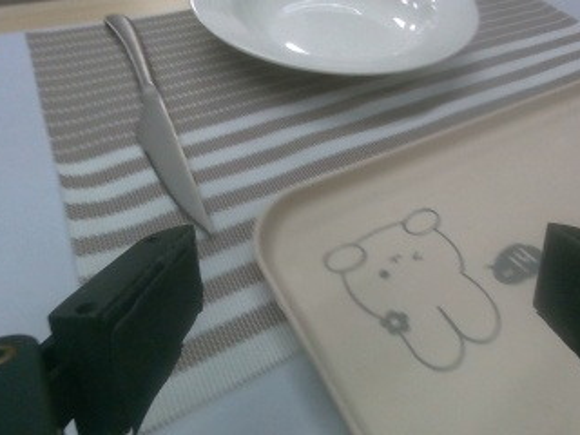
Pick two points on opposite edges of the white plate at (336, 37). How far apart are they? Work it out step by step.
Physical size ≈ 16.6 cm
Edges: (218, 37), (472, 37)
Size in pixels = 472 - 218 = 254 px
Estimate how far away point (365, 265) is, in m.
0.186
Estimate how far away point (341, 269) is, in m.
0.183
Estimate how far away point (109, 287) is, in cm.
6.6
